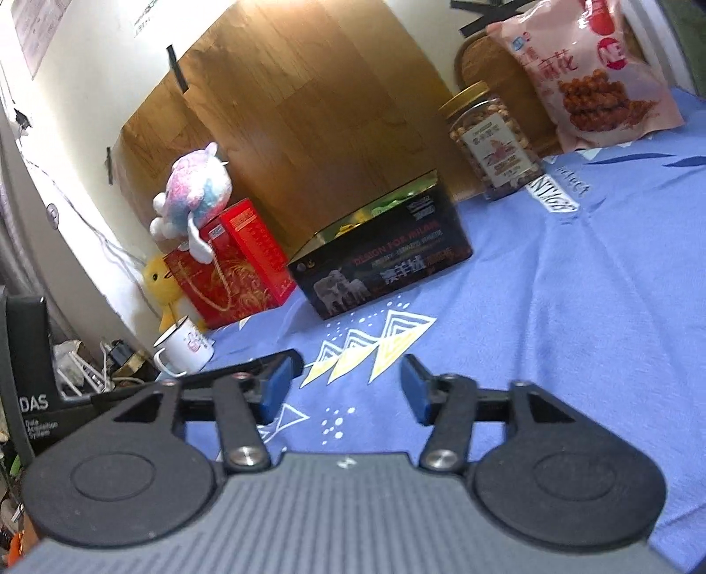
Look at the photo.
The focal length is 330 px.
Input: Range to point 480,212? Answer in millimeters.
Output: Estimated at 387 millimeters.
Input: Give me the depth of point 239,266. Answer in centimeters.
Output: I'd estimate 53.2 centimeters.
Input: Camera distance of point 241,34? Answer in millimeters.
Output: It's about 407 millimeters away.
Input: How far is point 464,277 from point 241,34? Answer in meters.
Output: That's roughly 0.515 meters.
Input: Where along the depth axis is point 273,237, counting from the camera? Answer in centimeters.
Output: Depth: 60.8 centimeters.
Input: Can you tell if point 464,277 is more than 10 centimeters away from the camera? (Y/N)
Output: Y
